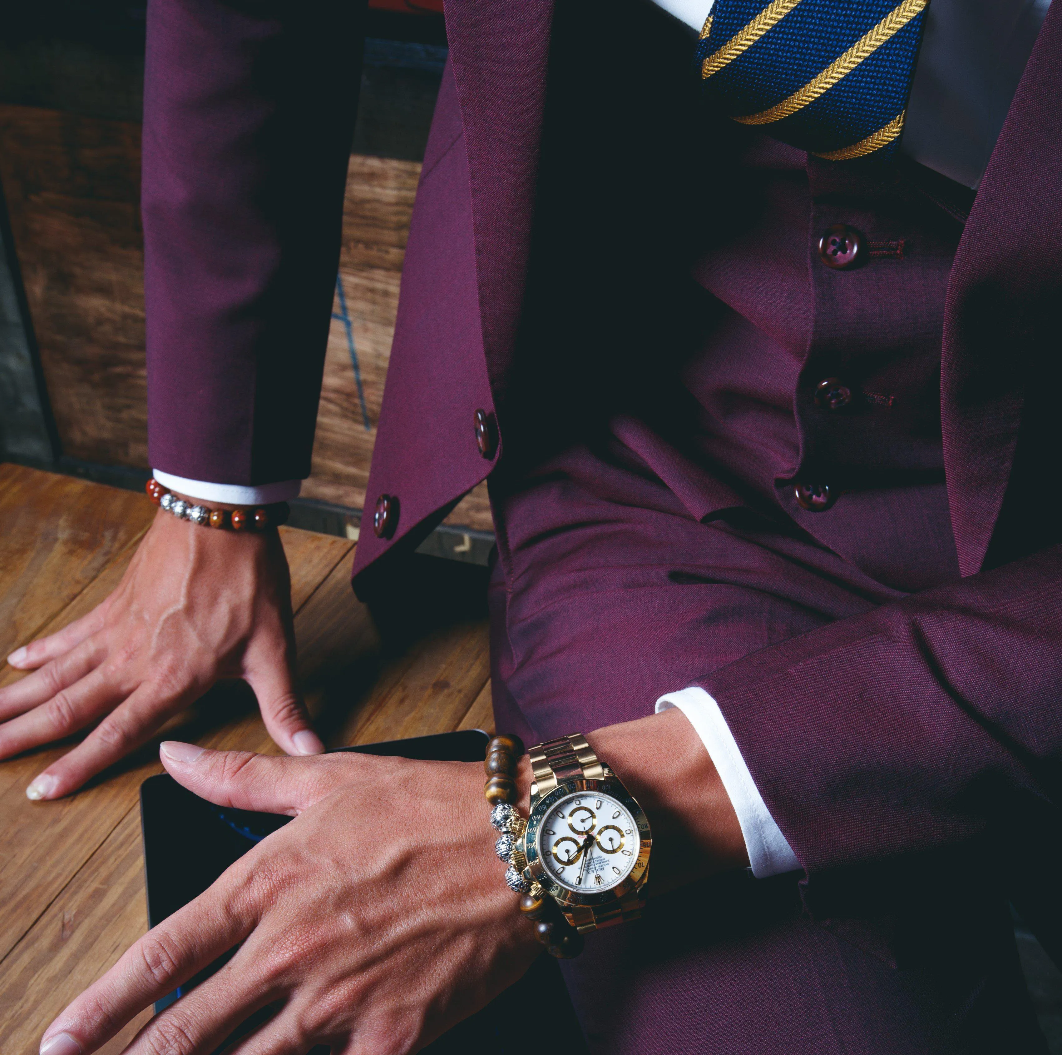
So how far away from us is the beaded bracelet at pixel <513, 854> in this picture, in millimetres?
398 millimetres, roughly.

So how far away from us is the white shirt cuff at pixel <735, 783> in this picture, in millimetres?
408 millimetres, roughly.

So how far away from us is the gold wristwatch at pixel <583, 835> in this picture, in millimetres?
395 millimetres, roughly.

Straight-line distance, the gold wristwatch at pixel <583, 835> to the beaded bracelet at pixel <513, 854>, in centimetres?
approx 2.3 centimetres

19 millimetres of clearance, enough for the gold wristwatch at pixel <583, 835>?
no

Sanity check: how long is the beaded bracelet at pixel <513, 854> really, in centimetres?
It's 7.2 centimetres long.

